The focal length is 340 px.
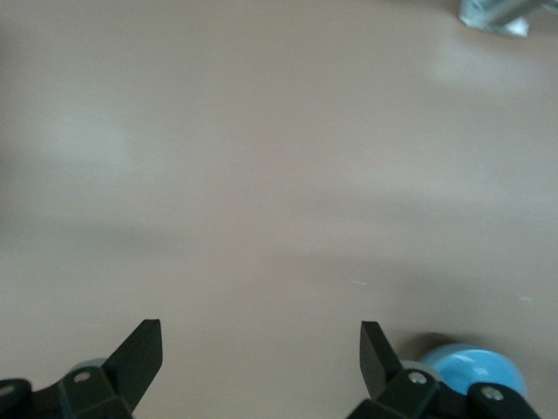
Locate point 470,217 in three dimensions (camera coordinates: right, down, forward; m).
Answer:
(0.244, 0.006, 0.434)

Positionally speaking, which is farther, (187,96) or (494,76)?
(494,76)

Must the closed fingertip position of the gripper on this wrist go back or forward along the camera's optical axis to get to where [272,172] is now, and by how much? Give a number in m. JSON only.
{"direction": "forward", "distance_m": 0.243}

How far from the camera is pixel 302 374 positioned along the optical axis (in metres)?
0.437

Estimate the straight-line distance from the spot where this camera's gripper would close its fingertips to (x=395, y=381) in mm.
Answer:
76

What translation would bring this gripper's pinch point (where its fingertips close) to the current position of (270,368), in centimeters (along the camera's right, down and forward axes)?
(-0.4, 13.7, 26.8)

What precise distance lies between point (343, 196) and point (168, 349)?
289 mm

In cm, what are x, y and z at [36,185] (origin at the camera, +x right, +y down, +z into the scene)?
(-28.3, -3.2, 38.6)

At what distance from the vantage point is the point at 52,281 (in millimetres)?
398

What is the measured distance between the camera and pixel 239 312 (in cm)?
42.1

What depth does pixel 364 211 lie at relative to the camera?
0.422m

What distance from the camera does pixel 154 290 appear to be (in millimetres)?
410

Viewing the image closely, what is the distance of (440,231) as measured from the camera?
433 millimetres

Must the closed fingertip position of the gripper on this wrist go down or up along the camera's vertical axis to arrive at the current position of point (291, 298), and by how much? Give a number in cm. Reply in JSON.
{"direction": "down", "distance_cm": 4.4}

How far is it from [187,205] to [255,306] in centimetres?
15.1

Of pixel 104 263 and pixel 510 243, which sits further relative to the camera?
pixel 510 243

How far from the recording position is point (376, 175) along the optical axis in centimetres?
41.9

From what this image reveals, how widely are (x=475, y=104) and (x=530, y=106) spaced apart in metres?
0.074

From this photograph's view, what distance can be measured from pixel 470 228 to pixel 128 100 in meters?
0.449

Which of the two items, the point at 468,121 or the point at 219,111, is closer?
the point at 219,111

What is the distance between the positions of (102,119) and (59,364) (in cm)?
30.1

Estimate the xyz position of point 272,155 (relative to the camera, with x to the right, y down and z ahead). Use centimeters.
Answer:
(-1.1, -6.9, 40.6)

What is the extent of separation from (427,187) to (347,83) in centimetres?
16.3

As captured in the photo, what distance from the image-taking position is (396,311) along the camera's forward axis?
1.438 ft

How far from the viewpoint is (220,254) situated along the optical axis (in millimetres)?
412
